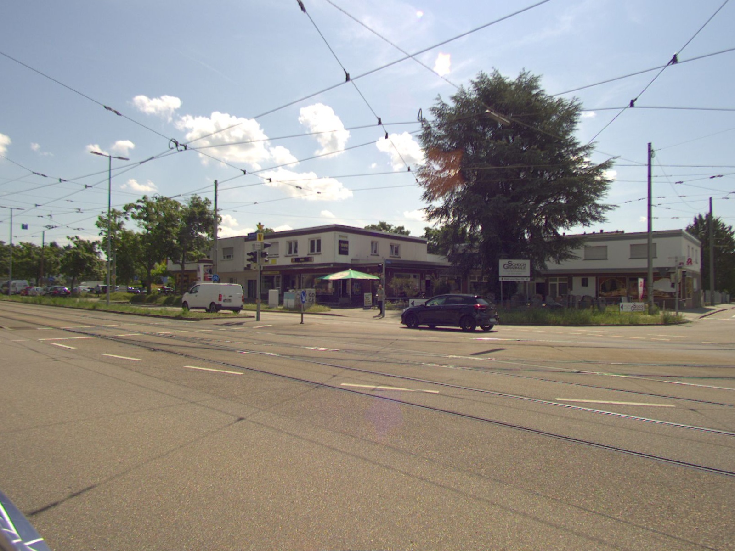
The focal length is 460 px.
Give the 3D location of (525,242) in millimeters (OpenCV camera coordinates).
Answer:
(12769, -2621, 37250)

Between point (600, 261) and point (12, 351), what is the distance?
154 feet

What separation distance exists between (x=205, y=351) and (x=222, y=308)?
653 inches

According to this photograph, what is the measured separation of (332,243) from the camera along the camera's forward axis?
39829 mm

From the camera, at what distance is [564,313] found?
97.4 feet

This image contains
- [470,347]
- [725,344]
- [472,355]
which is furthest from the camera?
[725,344]

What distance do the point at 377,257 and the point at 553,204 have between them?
54.5 feet

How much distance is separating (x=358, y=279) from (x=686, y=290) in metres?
30.9

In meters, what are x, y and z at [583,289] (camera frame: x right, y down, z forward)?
(22.71, 1.38, 48.60)

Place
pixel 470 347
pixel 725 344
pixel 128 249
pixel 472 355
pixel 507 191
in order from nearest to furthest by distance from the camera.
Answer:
pixel 472 355 → pixel 470 347 → pixel 725 344 → pixel 507 191 → pixel 128 249

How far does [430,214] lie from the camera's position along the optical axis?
39346mm

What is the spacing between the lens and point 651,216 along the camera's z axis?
31840 millimetres

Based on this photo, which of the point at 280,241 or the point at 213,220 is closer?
the point at 213,220

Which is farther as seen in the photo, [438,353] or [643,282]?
[643,282]

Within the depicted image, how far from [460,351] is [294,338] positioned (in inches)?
219

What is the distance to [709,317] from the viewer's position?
36669 mm

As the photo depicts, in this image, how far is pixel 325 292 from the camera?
43163 millimetres

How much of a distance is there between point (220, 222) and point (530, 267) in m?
29.3

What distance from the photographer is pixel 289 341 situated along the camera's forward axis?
45.8 ft

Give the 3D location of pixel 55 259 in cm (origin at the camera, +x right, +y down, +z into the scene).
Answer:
(-4761, -233, 6911)

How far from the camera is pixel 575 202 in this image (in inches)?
1258

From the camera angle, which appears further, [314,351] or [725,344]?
[725,344]

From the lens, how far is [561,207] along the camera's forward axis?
30.9 metres
